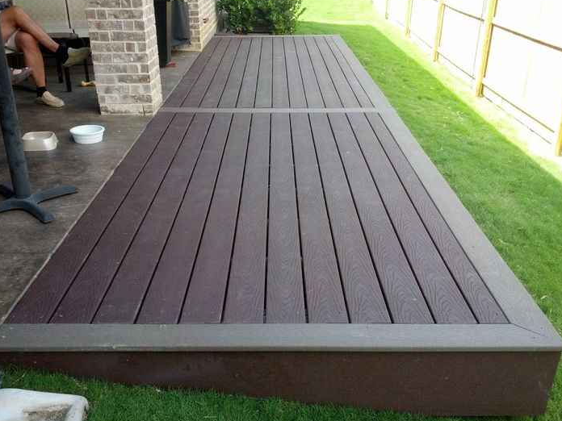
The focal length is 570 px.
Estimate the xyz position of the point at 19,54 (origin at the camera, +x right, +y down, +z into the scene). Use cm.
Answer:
(-199, -119, 438)

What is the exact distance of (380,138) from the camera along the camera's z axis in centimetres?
372

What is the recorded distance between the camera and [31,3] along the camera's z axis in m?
5.76

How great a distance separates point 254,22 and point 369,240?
685 cm

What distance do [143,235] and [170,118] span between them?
72.6 inches

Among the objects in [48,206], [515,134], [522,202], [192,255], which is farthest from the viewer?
[515,134]

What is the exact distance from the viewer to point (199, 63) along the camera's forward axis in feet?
19.7

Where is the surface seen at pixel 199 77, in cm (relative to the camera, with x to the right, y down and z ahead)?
(-75, -123, 533)

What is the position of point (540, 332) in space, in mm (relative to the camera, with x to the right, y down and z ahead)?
(831, 392, 1835)

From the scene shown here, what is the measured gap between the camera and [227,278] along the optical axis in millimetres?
2114

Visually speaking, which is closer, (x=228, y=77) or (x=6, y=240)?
(x=6, y=240)

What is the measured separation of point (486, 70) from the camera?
19.4 ft

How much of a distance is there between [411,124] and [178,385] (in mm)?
3786

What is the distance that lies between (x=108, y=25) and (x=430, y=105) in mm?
3211

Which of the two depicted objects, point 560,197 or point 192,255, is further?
point 560,197

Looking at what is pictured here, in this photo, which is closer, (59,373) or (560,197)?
(59,373)

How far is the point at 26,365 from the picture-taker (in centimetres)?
182

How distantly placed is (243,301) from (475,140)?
335 cm

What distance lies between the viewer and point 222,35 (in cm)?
814

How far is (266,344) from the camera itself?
5.78 feet

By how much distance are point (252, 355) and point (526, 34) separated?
14.0ft

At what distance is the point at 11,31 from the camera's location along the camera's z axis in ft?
14.0

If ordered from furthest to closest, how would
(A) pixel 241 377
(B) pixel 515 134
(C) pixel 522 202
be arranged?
(B) pixel 515 134 > (C) pixel 522 202 > (A) pixel 241 377
